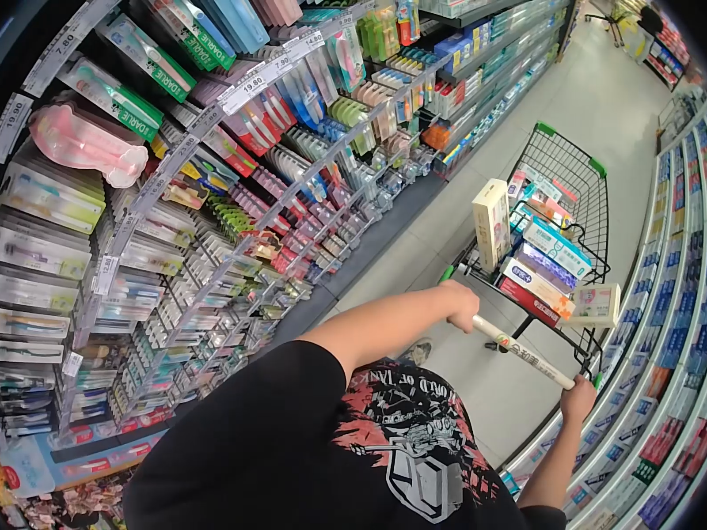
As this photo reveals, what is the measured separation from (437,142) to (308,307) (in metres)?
0.98

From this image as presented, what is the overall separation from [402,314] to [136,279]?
612 millimetres

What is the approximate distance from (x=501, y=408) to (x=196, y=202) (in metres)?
1.61

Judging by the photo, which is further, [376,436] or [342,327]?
[342,327]

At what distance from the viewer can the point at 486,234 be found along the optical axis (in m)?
0.60

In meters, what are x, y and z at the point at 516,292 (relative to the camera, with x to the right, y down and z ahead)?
(0.410, 0.066, 0.594)

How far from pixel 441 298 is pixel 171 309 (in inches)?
28.82

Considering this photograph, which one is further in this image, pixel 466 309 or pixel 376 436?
pixel 466 309

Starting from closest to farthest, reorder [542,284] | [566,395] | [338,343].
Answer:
[338,343] → [566,395] → [542,284]

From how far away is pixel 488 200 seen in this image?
1.812 feet

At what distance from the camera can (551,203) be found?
0.87m

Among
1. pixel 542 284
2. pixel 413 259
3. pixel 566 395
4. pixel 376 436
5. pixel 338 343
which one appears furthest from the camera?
pixel 413 259

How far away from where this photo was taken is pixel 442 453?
24.1cm

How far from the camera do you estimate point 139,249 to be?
0.45m

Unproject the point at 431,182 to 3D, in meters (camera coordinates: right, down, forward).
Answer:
(0.416, -0.441, 1.369)

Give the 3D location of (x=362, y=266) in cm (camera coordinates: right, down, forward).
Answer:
(4.7, 0.7, 139.1)

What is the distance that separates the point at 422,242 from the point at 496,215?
834 millimetres

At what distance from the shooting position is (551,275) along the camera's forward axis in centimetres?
56.1

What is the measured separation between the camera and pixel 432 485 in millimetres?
204

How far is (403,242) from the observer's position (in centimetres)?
142.9

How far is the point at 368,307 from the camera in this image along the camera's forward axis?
0.37 metres

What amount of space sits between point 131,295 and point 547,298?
1010 millimetres
